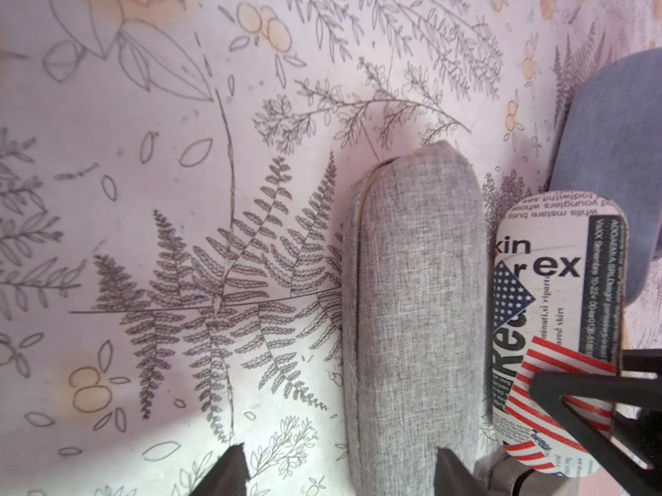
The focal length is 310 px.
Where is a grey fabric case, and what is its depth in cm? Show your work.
Pixel: (415, 332)
Edge pixels: (342, 345), (485, 345)
Span in the image = 485 − 342 = 143 px
Physical span ≈ 6.1 cm
Depth = focal length × physical span ÷ span in the image = 310 × 6.1 ÷ 143 = 13.2 cm
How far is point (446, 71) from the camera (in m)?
0.156
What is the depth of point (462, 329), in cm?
12.4
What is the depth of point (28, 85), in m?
0.077
